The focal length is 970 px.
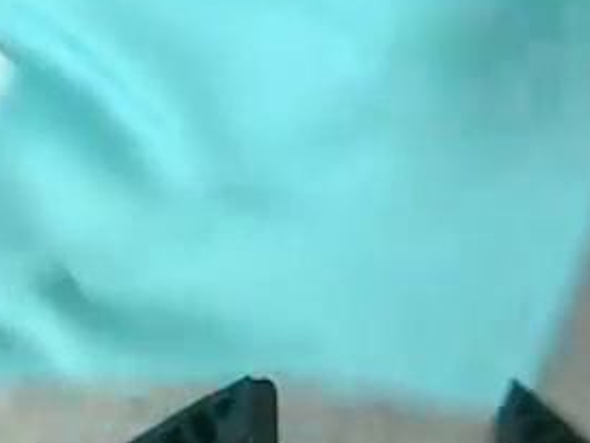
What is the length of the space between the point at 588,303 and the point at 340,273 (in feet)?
0.17

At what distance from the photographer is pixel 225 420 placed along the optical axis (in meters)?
0.12

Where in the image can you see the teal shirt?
(238, 57)

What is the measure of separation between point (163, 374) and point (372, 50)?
0.280ft

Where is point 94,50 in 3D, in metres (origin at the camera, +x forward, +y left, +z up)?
(0.185, 0.037, 0.032)

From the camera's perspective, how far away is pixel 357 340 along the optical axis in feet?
0.67

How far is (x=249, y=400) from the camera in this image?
125mm

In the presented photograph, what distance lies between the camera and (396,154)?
18.5 centimetres

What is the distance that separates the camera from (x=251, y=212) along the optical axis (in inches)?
7.64

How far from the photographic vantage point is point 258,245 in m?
0.20

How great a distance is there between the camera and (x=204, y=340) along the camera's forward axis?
209mm

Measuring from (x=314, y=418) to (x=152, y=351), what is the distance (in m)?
0.04

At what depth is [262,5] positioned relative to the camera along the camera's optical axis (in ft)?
0.58

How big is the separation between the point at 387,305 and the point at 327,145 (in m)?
0.04

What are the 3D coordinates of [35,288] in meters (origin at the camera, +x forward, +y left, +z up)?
(0.205, 0.054, -0.014)
